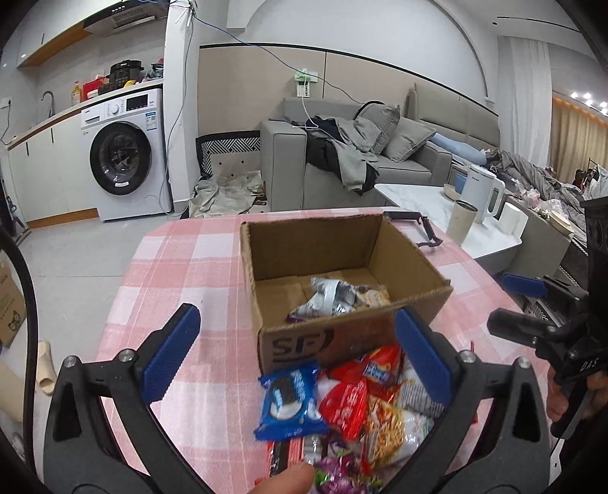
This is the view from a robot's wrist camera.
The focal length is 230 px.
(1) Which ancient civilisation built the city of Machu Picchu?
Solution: The Inca civilisation
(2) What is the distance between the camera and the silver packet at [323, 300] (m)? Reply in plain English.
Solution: From the lens, the silver packet at [323, 300] is about 0.33 m away.
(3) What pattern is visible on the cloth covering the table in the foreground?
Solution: Pink and white checks
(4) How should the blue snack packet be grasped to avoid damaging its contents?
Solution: It should be gripped gently by its sealed edge so that the contents are not crushed.
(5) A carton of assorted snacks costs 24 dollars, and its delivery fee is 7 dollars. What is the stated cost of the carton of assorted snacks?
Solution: The carton of assorted snacks costs 24 dollars.
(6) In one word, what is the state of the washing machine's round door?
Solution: Shut
